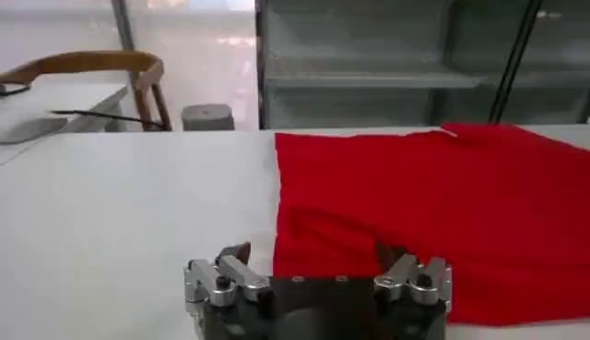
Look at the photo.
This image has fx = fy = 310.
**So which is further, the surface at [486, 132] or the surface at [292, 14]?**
The surface at [292, 14]

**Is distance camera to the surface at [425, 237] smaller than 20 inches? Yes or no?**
Yes

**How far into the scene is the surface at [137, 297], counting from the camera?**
~9.3 inches

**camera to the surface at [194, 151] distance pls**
~18.3 inches

